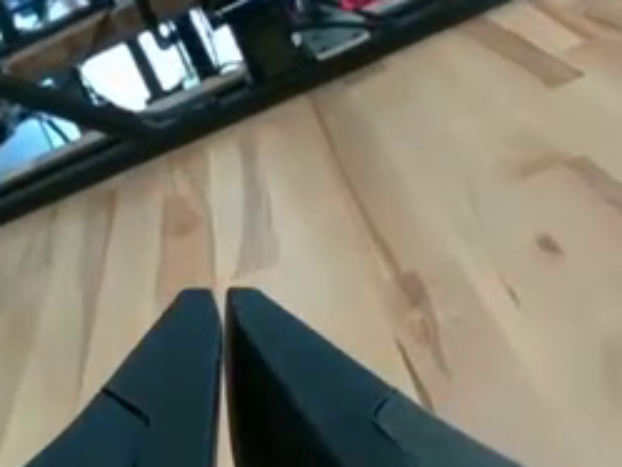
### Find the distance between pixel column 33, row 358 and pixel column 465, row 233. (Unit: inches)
11.3 inches

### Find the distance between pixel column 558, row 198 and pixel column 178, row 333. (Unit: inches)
15.6 inches

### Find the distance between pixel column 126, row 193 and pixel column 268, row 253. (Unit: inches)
10.1 inches

